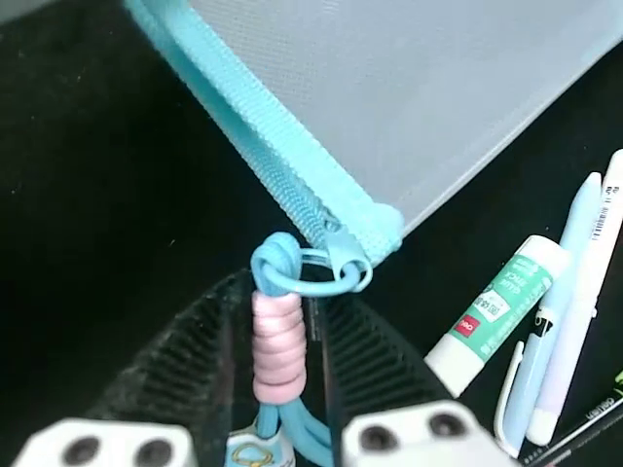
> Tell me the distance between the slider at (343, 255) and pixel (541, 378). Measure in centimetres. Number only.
14.3
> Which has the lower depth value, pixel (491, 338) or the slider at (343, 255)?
slider at (343, 255)
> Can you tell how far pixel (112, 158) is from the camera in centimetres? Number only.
18.8
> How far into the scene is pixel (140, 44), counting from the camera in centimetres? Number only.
19.2
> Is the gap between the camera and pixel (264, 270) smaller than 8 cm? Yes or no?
No
